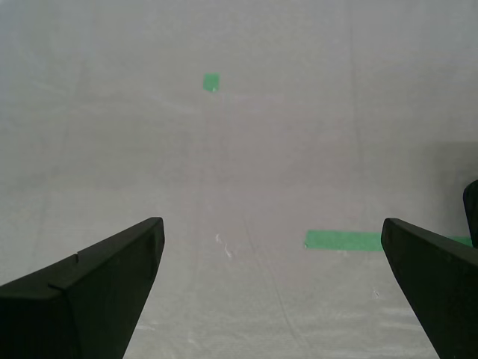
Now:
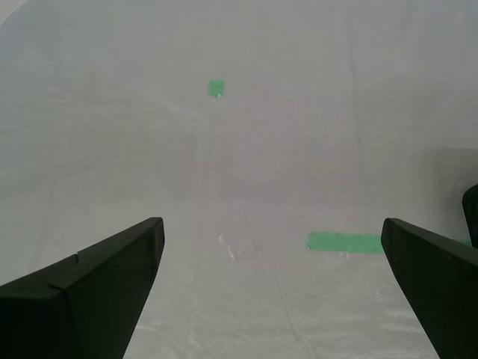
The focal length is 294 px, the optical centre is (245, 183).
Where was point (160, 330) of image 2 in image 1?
[159, 330]
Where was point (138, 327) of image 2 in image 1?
[137, 327]
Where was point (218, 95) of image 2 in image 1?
[213, 89]
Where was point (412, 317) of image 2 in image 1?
[409, 315]
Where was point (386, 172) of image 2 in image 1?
[385, 168]
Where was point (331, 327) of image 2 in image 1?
[328, 326]
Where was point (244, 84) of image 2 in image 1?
[240, 78]
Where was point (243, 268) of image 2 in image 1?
[241, 267]
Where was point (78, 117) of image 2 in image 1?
[71, 114]
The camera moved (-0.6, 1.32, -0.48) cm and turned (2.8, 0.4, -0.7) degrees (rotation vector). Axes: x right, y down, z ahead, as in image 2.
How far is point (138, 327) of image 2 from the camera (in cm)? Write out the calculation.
In image 1: (137, 327)
Lens distortion: small
Without the rotation = (137, 327) rotated by (-2.8, -0.4, 0.7) degrees = (130, 344)
Parallax in y = 344 − 327 = 17 px
Pixels from centre = 344 − 183 = 161 px
Depth = (focal length × move down − pixels from centre × move ahead) ÷ parallax = (294 × 1.32 − 161 × (-0.48)) ÷ 17 = (388.08 − (-77.28)) ÷ 17 = 465.36 ÷ 17 = 27.4 cm
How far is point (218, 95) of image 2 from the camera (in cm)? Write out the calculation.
In image 1: (213, 89)
Lens distortion: small
Without the rotation = (213, 89) rotated by (-2.8, -0.4, 0.7) degrees = (212, 104)
Parallax in y = 104 − 95 = 9 px, too small to triangulate
Estimated depth ≈ 36.7 cm
